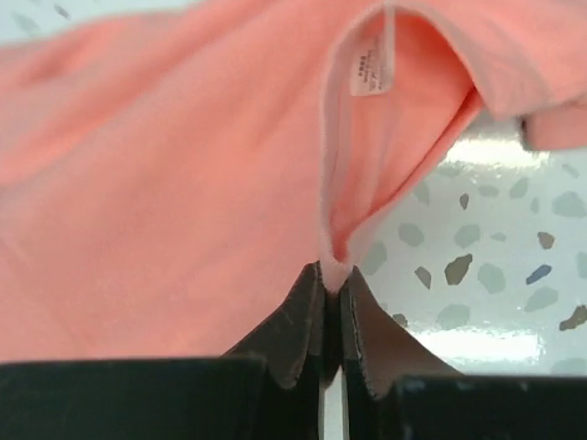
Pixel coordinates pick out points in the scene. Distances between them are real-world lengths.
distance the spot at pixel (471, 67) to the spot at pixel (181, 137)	141mm
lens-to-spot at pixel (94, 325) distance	263mm
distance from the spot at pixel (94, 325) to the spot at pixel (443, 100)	210mm
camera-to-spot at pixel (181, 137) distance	249mm
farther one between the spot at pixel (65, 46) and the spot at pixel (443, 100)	the spot at pixel (65, 46)
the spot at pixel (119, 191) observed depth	252mm
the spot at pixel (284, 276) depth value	250mm
